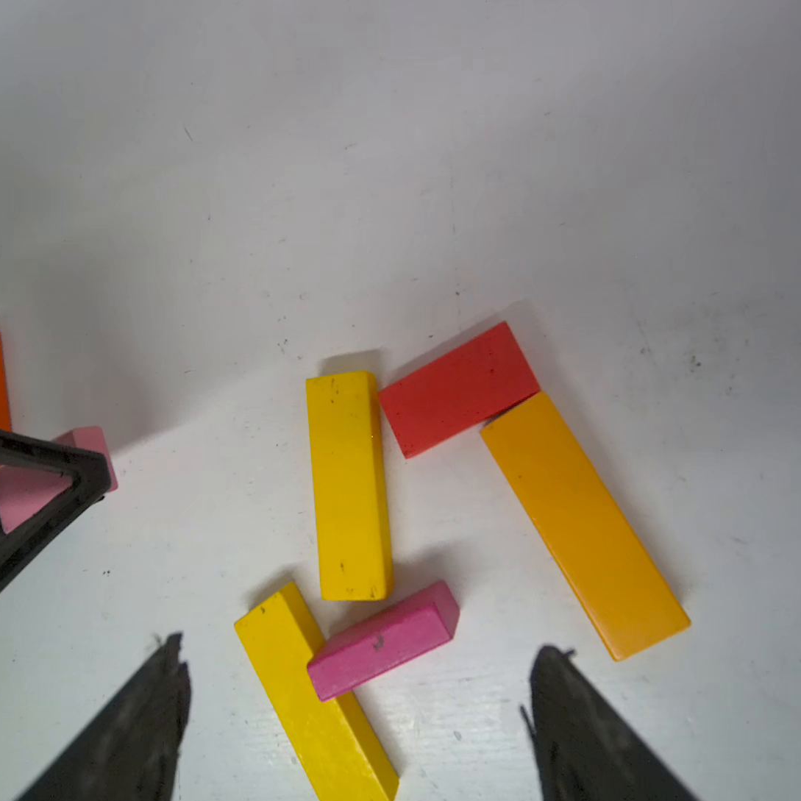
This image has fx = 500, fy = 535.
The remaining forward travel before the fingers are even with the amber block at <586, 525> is 8.3 centimetres.
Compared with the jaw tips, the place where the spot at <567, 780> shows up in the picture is lower.
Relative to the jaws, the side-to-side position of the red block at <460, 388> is 4.1 centimetres to the right.
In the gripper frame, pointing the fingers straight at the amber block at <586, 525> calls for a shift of 8.4 centimetres to the right and 3.5 centimetres down.
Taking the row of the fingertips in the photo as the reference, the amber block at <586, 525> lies above it.
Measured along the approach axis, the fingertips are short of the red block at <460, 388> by 12.0 centimetres.
